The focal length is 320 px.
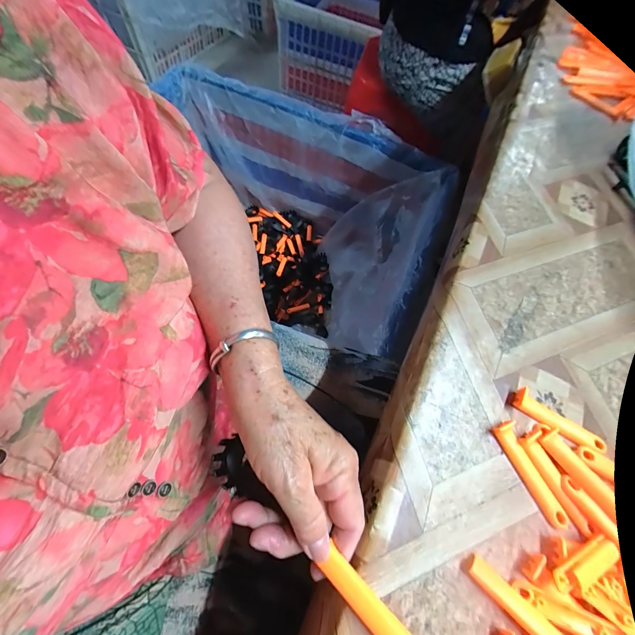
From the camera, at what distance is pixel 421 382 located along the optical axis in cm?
26.4

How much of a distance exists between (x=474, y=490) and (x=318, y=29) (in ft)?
4.441

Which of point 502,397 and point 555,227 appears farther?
point 555,227

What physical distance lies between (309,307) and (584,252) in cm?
78.9

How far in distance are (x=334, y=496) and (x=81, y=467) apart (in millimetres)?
147

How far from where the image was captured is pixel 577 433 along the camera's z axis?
0.253 meters

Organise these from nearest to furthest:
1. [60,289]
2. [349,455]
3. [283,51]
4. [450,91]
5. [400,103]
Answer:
[60,289] < [349,455] < [450,91] < [400,103] < [283,51]

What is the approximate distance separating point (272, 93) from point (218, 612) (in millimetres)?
1006

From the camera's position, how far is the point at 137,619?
29.0cm

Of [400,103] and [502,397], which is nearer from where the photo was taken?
[502,397]

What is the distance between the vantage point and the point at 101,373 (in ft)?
0.611

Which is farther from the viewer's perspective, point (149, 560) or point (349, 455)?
point (149, 560)

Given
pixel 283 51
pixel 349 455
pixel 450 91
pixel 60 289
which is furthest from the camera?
pixel 283 51

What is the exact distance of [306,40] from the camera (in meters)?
1.096

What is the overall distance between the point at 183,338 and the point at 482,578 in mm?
259

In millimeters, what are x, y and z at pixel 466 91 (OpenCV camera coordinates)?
(310, -472, 661)

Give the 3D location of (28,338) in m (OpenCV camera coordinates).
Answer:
(-0.143, 0.010, 0.157)

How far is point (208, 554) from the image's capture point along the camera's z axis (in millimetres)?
335

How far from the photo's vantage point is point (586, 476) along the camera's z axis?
0.234m

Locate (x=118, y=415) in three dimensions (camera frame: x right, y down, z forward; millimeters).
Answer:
(-115, 56, 183)

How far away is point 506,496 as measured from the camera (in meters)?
0.233

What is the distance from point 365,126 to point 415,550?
0.851m

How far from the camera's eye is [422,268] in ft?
2.113
